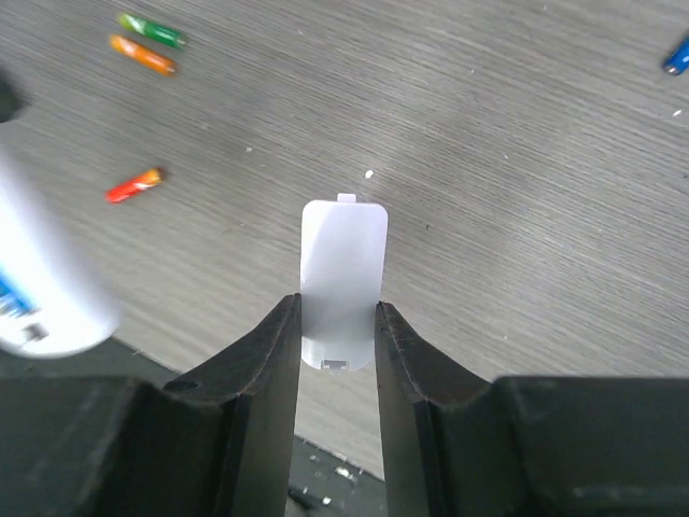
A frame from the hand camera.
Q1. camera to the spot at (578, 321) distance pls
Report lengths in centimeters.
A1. Around 25.5 centimeters.

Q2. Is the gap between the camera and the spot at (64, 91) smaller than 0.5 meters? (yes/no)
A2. Yes

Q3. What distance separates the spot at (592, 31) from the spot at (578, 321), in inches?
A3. Just about 6.5 inches.

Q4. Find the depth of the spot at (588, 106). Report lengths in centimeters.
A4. Depth: 23.4 centimeters.

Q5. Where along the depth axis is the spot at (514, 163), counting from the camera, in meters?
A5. Approximately 0.246 meters.

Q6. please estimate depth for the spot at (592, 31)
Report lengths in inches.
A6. The camera is 9.0 inches from the spot at (592, 31).

